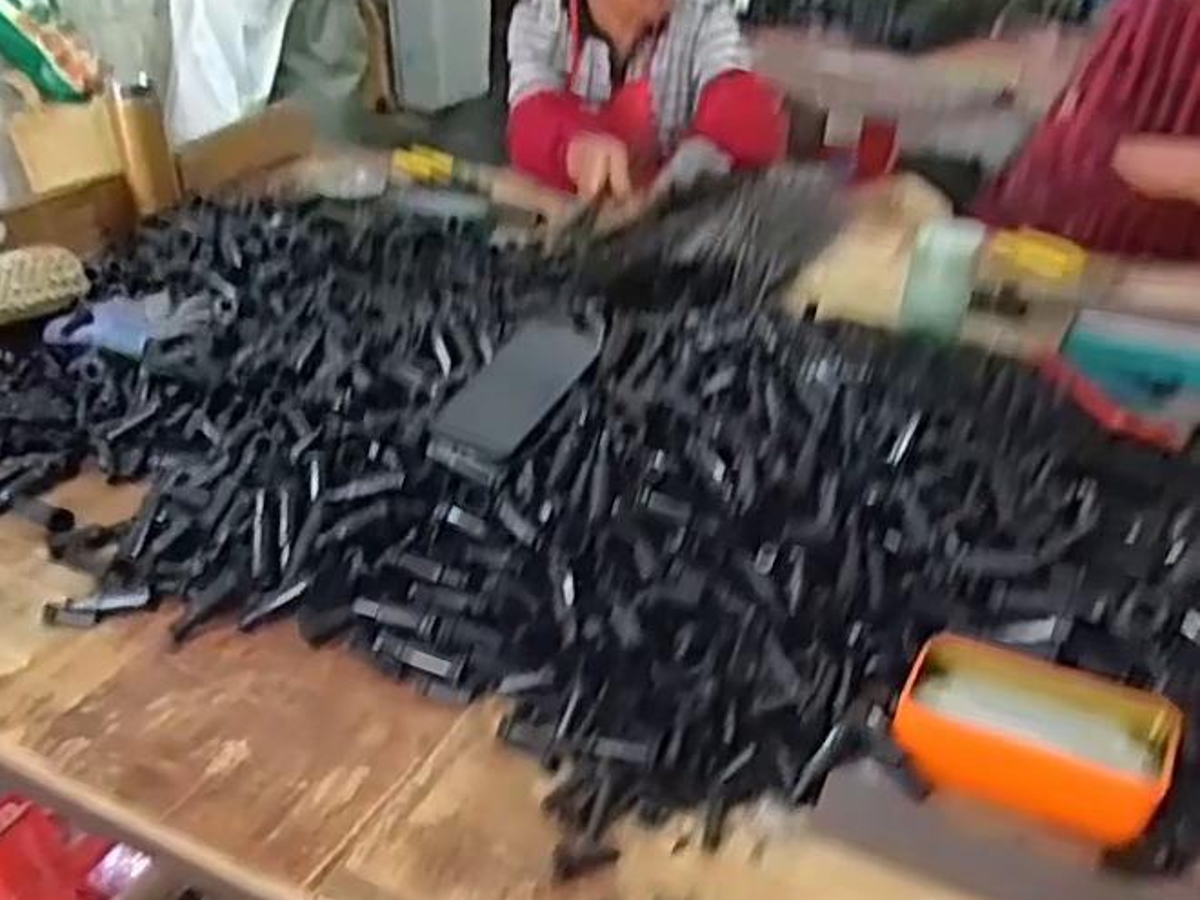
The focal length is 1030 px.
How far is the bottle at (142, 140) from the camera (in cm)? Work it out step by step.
Opposite edges: (127, 82), (160, 213)
Real size: about 17.4 cm
Apparent size = sqrt((160 - 127)^2 + (213 - 82)^2) = 135 px
Depth = focal length * real size / apparent size = 1030 * 17.4 / 135 = 132.8 cm
